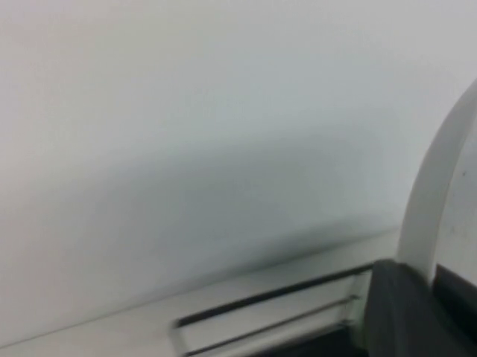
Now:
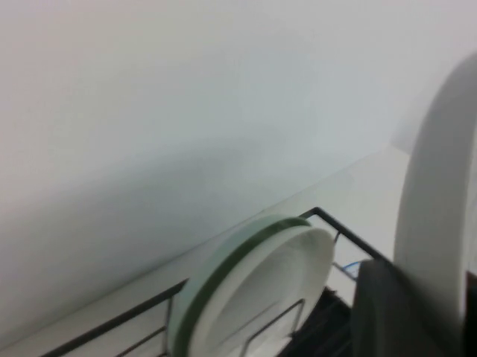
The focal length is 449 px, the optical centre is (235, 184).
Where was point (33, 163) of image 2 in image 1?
[261, 129]
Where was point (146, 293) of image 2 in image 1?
[320, 264]
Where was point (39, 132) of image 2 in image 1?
[273, 102]
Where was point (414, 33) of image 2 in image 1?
out of view
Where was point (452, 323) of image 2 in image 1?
on the gripper
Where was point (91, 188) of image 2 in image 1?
[299, 158]
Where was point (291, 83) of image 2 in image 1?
out of view
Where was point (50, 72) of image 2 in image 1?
[295, 49]
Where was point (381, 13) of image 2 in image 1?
out of view
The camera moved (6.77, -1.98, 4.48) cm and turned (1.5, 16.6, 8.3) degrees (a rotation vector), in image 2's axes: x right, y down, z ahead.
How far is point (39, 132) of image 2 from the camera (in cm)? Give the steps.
In image 1: (273, 102)
Lens distortion: small
With the camera's turn undone = (273, 102) rotated by (-1.5, -16.6, -8.3) degrees = (130, 117)
Disparity in x = 130 - 39 = 91 px
Pixels from centre = 130 - 235 = -105 px
Depth = (focal length · move right - pixels from centre · move ahead) / disparity = (449 · 6.77 - (-105) · 4.48) / 91 = (3039.73 - (-470.4)) / 91 = 3510.13 / 91 = 38.6 cm
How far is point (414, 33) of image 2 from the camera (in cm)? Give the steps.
In image 1: out of view, so can't triangulate
Depth ≈ 67.8 cm
